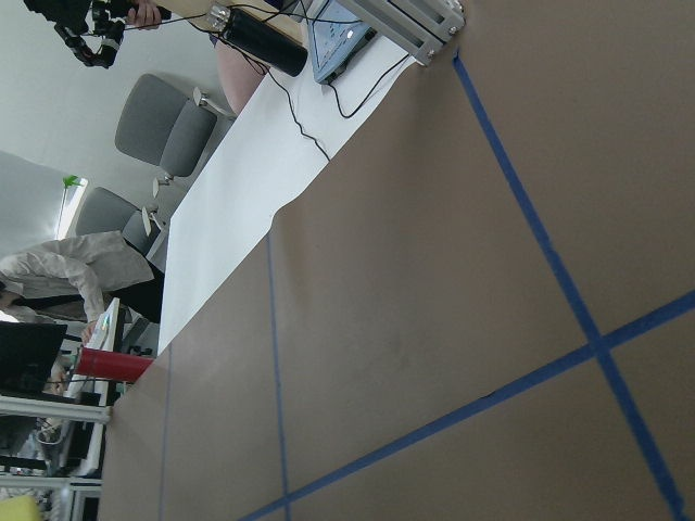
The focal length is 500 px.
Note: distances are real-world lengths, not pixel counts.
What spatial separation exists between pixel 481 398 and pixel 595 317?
0.362 ft

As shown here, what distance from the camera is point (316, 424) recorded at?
0.56 meters

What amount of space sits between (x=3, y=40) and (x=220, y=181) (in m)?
1.83

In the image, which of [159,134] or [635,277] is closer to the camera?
[635,277]

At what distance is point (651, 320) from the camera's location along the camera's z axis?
0.31 metres

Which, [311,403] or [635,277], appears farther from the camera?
[311,403]

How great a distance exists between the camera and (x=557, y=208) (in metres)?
0.39

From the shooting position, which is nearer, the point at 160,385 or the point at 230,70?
the point at 160,385

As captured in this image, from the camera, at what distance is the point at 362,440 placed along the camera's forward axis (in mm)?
499

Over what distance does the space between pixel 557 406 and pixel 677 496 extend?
8.5 cm

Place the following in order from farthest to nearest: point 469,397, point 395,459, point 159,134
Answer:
point 159,134 → point 395,459 → point 469,397

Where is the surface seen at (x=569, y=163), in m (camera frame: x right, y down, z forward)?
(0.173, -0.075, 0.394)

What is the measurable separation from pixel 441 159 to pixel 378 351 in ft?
0.68

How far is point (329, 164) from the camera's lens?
70.7 cm

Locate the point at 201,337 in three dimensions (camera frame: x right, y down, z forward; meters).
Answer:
(-0.271, 0.144, 0.925)

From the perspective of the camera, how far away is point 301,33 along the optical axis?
3.964 ft

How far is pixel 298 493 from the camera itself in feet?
1.83

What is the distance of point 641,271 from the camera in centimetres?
32.7

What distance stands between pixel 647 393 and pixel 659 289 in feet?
0.21

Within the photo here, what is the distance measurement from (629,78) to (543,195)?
10.3cm

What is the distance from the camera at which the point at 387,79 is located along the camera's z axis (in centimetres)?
85.3

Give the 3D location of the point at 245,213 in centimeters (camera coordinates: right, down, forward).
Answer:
(-24.6, -10.9, 120.0)

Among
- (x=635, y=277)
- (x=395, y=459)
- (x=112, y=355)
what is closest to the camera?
(x=635, y=277)
